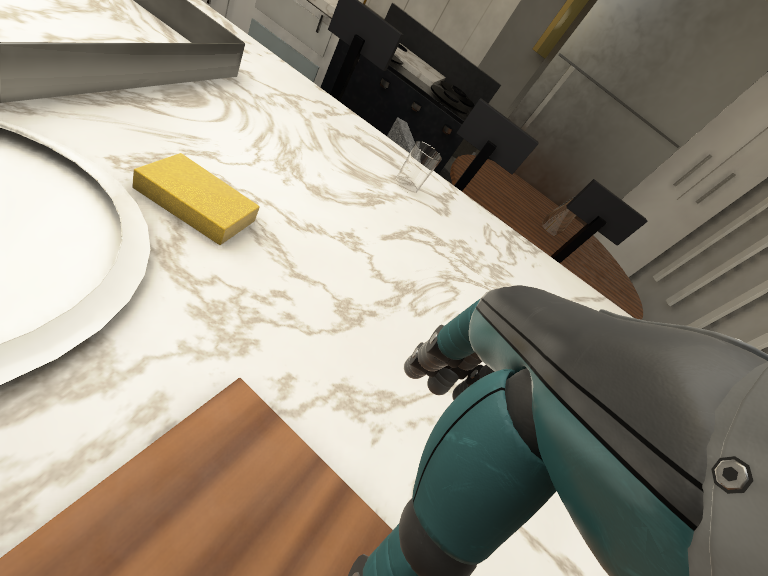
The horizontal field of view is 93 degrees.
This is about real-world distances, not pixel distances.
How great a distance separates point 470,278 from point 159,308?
553 mm

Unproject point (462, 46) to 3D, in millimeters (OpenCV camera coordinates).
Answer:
(537, -1653, 2491)

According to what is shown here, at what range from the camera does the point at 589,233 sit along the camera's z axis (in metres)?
1.511

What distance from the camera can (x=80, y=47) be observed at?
1.592ft

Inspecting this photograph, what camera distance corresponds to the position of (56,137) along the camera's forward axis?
0.453 metres

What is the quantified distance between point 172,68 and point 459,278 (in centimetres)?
64.2

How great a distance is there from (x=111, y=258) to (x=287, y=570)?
1.120 ft

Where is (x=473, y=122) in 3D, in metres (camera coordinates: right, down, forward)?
(0.334, -0.617, 1.357)

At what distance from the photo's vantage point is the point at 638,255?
2539mm

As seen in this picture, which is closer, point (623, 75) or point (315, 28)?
point (623, 75)

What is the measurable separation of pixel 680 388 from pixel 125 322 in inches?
16.51

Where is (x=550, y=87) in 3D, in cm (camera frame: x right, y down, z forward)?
(93.8, -113.0, 205.1)

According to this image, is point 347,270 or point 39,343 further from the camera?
point 347,270

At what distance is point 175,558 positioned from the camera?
0.251m

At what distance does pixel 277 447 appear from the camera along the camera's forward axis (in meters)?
0.330

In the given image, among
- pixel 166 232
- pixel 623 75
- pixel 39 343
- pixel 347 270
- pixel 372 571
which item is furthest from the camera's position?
pixel 623 75

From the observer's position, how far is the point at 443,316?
0.616 m

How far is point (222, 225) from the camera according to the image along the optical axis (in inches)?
17.93

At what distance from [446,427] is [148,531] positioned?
0.907 ft

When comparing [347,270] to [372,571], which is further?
[347,270]

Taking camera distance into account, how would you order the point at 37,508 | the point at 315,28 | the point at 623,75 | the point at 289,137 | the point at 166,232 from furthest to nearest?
the point at 315,28 > the point at 623,75 > the point at 289,137 > the point at 166,232 > the point at 37,508

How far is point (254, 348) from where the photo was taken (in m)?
0.403

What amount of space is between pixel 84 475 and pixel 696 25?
8.729 ft
